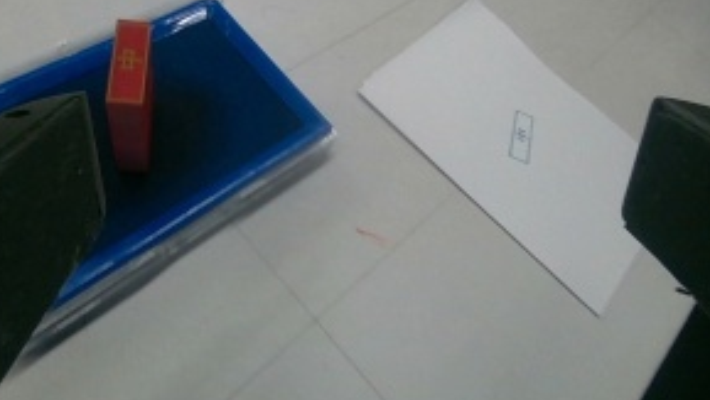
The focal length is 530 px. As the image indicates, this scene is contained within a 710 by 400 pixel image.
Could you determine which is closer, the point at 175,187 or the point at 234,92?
the point at 175,187

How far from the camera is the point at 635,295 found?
240mm

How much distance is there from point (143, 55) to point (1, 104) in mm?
65

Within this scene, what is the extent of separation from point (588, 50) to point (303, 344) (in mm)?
237

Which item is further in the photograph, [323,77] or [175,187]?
[323,77]

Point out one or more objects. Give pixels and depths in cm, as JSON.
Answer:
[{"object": "small red block", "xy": [131, 92], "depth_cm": 15.2}, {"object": "blue tray", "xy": [229, 131], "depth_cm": 20.2}]

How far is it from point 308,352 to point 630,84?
9.39 inches

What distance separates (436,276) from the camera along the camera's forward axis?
21.7cm

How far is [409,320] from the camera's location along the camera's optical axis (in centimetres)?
20.6

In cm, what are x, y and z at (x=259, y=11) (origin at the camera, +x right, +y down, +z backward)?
(-4.7, -9.2, -25.1)

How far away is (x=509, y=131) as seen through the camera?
262 mm

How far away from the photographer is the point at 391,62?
10.22 inches

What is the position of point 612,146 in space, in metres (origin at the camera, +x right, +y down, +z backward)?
(0.132, -0.028, -0.278)

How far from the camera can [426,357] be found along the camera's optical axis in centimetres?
20.2

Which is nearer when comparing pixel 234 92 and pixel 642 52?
pixel 234 92

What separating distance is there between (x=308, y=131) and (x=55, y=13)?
4.89 inches

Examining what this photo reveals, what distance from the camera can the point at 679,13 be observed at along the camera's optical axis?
356 mm

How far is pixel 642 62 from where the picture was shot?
318 mm
